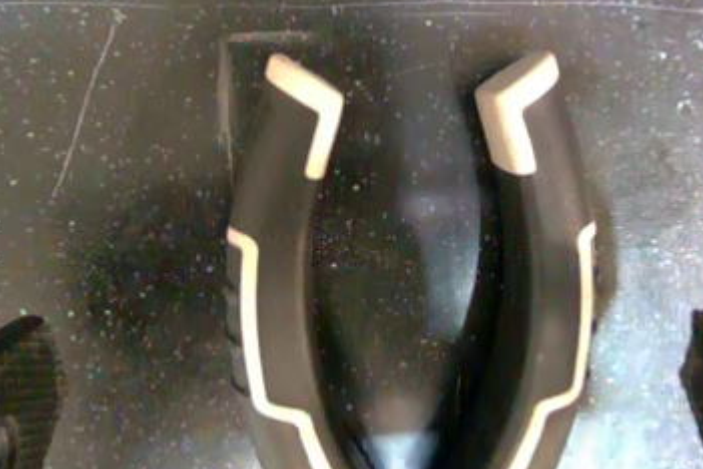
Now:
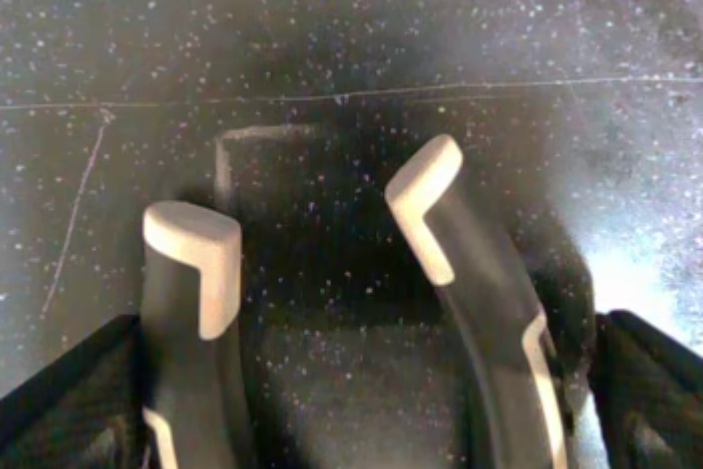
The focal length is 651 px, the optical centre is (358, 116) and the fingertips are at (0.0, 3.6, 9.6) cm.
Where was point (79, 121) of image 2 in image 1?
[91, 19]
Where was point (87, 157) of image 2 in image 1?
[98, 53]
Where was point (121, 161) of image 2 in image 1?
[130, 58]
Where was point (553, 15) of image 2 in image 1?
out of view
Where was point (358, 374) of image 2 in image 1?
[343, 261]
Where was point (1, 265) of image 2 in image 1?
[13, 152]
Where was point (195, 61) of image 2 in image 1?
out of view
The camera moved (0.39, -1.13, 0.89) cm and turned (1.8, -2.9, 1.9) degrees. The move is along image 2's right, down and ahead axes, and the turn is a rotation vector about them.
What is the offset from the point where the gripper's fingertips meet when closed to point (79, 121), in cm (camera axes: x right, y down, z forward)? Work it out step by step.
Match in image 1: (91, 19)
Lens distortion: small
Without the rotation = (91, 19) rotated by (-1.8, 2.9, -1.9) degrees = (127, 50)
Parallax in y = 50 - 121 = -71 px
Pixels from centre = 50 - 116 = -66 px
Depth = (focal length * move down - pixels from centre * move ahead) / parallax = (651 * (-1.13) - (-66) * 0.89) / (-71) = (-735.63 - (-58.74)) / (-71) = -676.89 / (-71) = 9.5 cm
Right of the camera = (x - centre x) * depth / focal length = (79 - 358) * 9.5 / 651 = -4.1 cm
Down from the camera = (y - centre y) * depth / focal length = (121 - 116) * 9.5 / 651 = 0.1 cm
From the fingertips = (right, down, depth) - fingertips = (-4.1, 0.1, 9.5) - (0.0, 3.6, 9.6) = (-4.1, -3.5, -0.1) cm
Between the fingers? no
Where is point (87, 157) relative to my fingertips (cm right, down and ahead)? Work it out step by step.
Match in image 1: (98, 53)
Lens distortion: small
Without the rotation = (98, 53) rotated by (-1.8, 2.9, -1.9) degrees = (134, 82)
Parallax in y = 82 - 157 = -75 px
Pixels from centre = 82 - 116 = -34 px
Depth = (focal length * move down - pixels from centre * move ahead) / parallax = (651 * (-1.13) - (-34) * 0.89) / (-75) = (-735.63 - (-30.26)) / (-75) = -705.37 / (-75) = 9.4 cm
Right of the camera = (x - centre x) * depth / focal length = (87 - 358) * 9.4 / 651 = -3.9 cm
Down from the camera = (y - centre y) * depth / focal length = (157 - 116) * 9.4 / 651 = 0.6 cm
From the fingertips = (right, down, depth) - fingertips = (-3.9, 0.6, 9.4) - (0.0, 3.6, 9.6) = (-3.9, -3.0, -0.2) cm
Between the fingers? no
